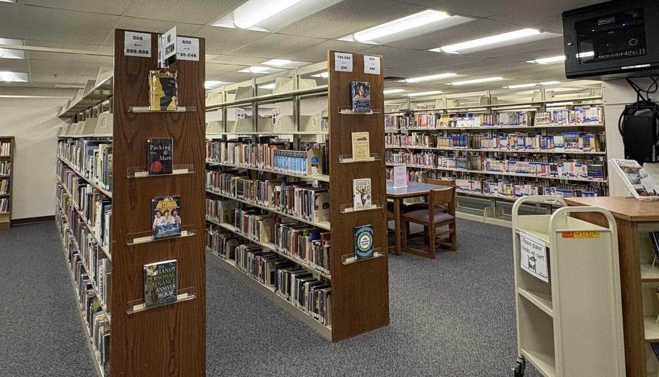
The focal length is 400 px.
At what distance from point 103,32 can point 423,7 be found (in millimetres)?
3068

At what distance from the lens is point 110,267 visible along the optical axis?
2.39 metres

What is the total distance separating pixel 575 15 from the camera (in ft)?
10.9

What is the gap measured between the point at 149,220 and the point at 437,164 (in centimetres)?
660

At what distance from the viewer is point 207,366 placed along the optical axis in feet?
8.93

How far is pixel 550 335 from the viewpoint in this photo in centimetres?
240

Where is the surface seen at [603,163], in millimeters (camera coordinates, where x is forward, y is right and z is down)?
(5681, 3891, -353)

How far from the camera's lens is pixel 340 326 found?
305 cm

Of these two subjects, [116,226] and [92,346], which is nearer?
[116,226]

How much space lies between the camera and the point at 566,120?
19.8 ft

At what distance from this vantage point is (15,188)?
762cm

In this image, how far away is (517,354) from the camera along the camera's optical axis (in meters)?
2.58

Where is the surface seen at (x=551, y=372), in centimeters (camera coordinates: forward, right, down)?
(215, 120, 100)

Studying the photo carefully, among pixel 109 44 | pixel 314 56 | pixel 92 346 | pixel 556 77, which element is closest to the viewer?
pixel 92 346

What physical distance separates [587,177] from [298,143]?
449 cm

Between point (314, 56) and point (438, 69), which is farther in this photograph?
point (438, 69)

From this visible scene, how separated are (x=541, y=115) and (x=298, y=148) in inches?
175

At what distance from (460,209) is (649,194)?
532 cm

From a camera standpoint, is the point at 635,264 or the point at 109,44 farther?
the point at 109,44

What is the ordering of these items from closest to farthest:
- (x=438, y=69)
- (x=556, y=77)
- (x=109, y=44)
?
(x=109, y=44) → (x=438, y=69) → (x=556, y=77)

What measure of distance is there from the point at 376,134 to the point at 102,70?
8.56 feet

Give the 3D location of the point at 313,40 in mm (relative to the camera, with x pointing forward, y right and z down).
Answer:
(4591, -188, -1694)

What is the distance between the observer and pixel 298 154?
353 centimetres
